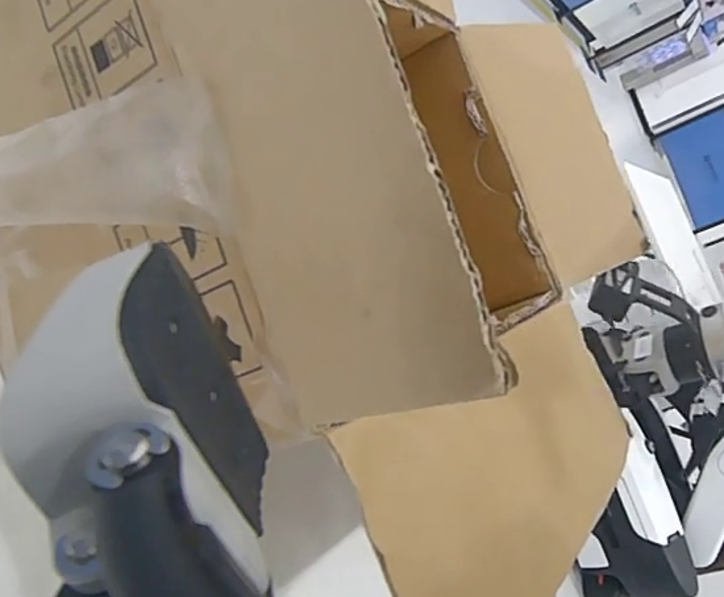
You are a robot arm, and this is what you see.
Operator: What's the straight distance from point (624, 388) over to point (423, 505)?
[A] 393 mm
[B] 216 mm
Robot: A
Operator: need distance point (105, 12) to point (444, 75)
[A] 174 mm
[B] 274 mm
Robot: B
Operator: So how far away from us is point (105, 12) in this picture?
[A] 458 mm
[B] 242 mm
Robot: B
